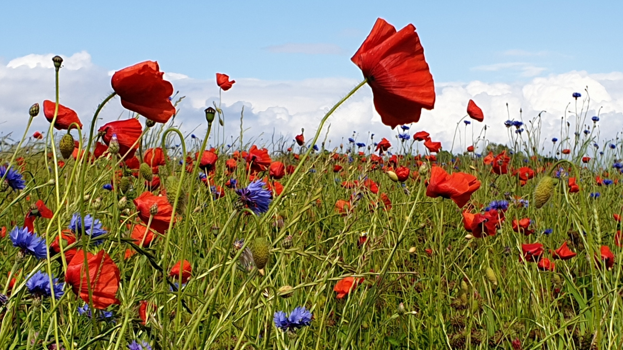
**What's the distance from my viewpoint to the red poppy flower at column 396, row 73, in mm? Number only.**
606

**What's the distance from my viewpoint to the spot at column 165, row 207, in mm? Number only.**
712

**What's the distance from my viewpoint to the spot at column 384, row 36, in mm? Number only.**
609

